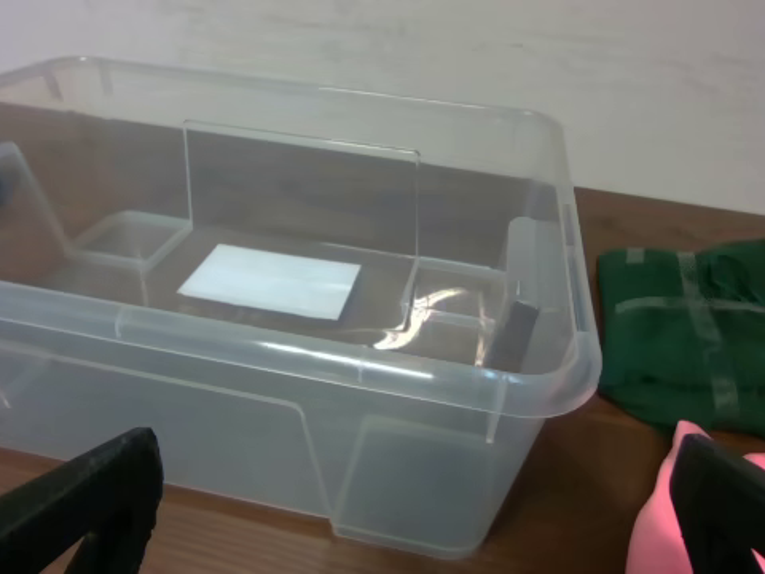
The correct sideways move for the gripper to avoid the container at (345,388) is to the right.
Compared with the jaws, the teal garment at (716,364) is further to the right in the image.
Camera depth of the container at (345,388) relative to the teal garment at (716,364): closer.
